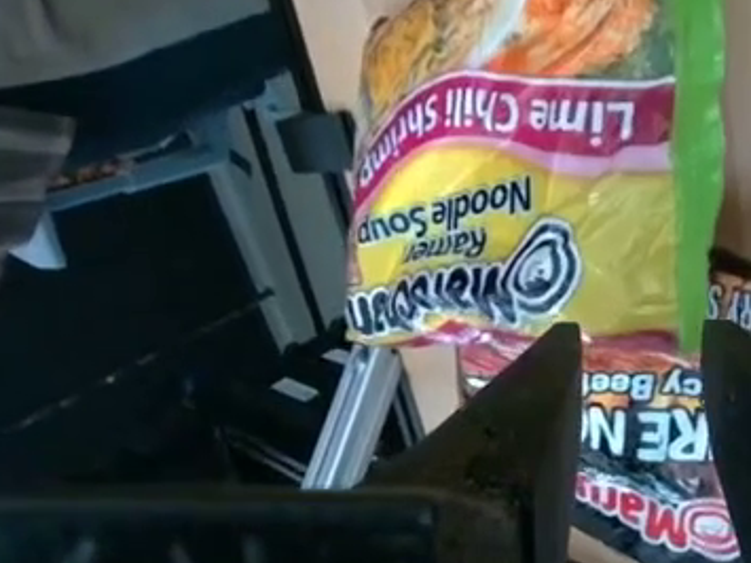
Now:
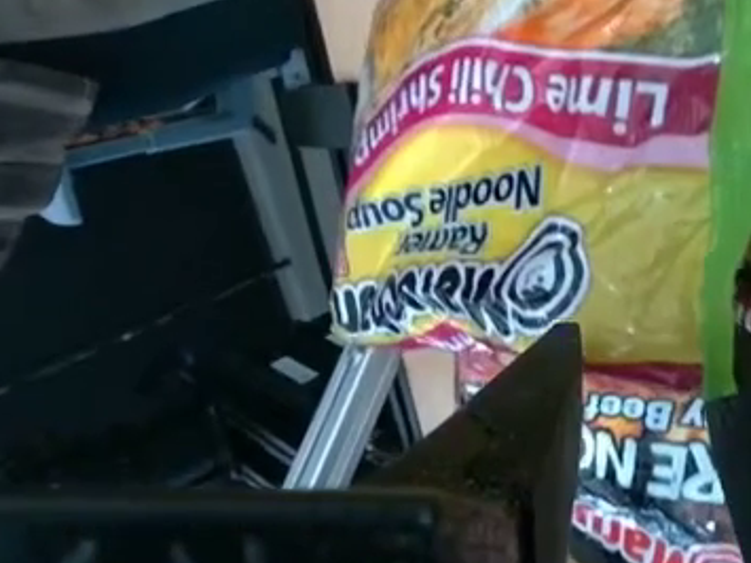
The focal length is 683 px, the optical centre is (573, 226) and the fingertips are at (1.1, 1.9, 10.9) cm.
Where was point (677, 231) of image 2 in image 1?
[650, 223]
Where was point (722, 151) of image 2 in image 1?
[682, 155]
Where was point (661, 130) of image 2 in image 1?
[629, 141]
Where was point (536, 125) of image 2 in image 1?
[523, 143]
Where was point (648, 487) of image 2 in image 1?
[638, 453]
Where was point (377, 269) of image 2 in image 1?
[388, 277]
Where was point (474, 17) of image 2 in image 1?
[463, 53]
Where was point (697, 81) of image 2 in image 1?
[656, 99]
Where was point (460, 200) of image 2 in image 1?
[459, 210]
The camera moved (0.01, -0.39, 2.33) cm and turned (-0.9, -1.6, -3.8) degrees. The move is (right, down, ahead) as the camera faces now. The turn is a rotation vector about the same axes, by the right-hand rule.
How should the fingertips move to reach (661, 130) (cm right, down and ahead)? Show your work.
Same point in image 1: (629, 141)
Lens distortion: small
Corrected for the turn = (629, 141) rotated by (0.9, 1.6, 3.8) degrees = (654, 134)
Parallax in x = 654 − 661 = -7 px, too small to triangulate
Depth ≈ 11.5 cm
Right of the camera = (x − centre x) × depth / focal length = (661 − 573) × 11.5 / 683 = 1.5 cm
Down from the camera = (y − centre y) × depth / focal length = (130 − 226) × 11.5 / 683 = -1.6 cm
Offset = (right, down, depth) − fingertips = (1.5, -1.6, 11.5) − (1.1, 1.9, 10.9) = (0.4, -3.5, 0.6) cm
Would the fingertips close on that exact spot? no
